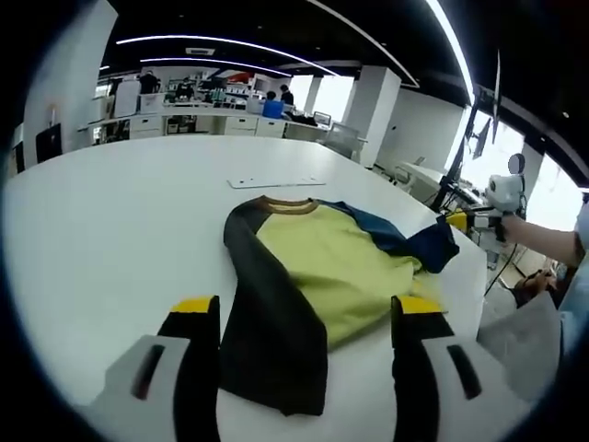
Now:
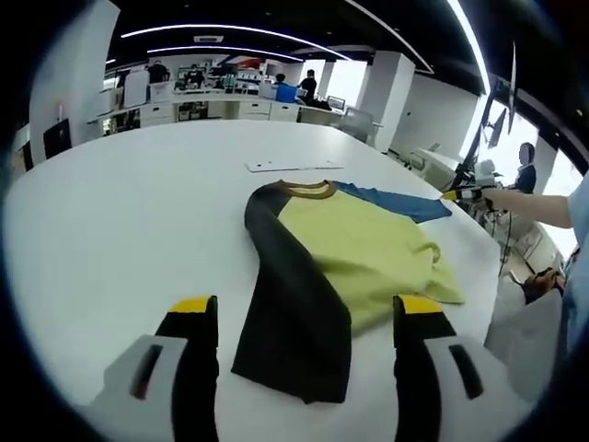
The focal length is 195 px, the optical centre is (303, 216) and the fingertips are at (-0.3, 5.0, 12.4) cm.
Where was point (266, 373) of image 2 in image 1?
[244, 385]
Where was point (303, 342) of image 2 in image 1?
[279, 355]
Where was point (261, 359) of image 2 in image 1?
[240, 371]
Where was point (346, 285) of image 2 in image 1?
[322, 300]
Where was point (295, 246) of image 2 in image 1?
[272, 262]
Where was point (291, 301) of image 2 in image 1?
[267, 315]
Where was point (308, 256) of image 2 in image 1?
[285, 272]
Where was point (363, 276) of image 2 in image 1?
[339, 291]
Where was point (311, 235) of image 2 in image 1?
[288, 251]
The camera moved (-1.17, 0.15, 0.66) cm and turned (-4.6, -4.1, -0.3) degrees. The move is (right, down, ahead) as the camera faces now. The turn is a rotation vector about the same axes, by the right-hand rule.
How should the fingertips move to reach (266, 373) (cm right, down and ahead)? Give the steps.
Same point in image 1: (244, 385)
Lens distortion: too large to triangulate
Estimated depth ≈ 12.7 cm
Right of the camera ≈ -3.3 cm
Down from the camera ≈ 13.9 cm
From the fingertips = (right, down, depth) - fingertips = (-3.3, 13.9, 12.7) - (-0.3, 5.0, 12.4) = (-3.0, 8.9, 0.3) cm
Between the fingers? no
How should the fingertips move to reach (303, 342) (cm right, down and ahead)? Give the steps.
Same point in image 1: (279, 355)
Lens distortion: too large to triangulate
Estimated depth ≈ 15.2 cm
Right of the camera ≈ 0.0 cm
Down from the camera ≈ 11.6 cm
From the fingertips = (right, down, depth) - fingertips = (0.0, 11.6, 15.2) - (-0.3, 5.0, 12.4) = (0.3, 6.6, 2.8) cm
Between the fingers? no
